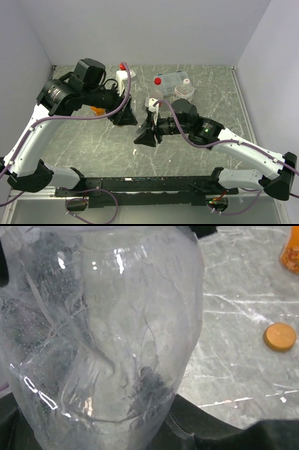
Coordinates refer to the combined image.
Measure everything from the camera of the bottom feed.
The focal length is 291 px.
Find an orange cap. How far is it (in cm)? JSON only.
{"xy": [280, 337], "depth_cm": 40.1}
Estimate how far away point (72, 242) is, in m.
0.076
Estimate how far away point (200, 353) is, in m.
0.427
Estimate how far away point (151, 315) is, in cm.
7.8
